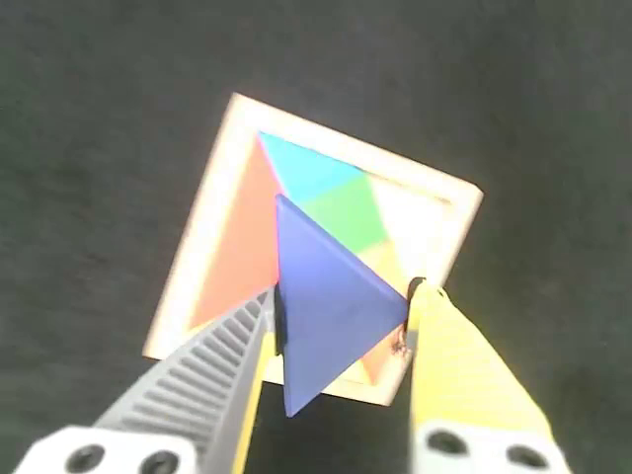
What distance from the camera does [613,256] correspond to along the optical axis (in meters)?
0.257

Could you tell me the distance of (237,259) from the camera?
8.07 inches

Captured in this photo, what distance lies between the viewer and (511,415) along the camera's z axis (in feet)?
0.269

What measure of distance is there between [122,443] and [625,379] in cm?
31.4

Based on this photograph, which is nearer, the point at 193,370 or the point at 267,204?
the point at 193,370

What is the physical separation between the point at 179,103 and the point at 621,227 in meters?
0.245

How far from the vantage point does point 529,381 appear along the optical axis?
0.864 feet

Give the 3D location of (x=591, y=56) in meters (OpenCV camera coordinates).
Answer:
(0.140, -0.092, 0.227)

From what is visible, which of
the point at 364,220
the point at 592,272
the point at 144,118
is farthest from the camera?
the point at 592,272

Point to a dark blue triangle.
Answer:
[330, 296]

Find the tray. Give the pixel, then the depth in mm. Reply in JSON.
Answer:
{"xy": [201, 216], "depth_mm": 198}

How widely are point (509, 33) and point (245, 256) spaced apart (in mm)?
165

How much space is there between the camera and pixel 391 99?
0.208m

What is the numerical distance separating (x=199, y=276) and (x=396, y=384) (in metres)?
0.119

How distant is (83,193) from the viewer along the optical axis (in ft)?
0.609

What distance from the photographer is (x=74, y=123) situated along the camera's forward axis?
0.589 ft

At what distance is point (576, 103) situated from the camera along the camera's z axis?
0.756 ft

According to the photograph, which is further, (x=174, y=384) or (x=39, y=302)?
(x=39, y=302)

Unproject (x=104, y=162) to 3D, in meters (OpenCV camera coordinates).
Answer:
(-0.087, -0.031, 0.185)
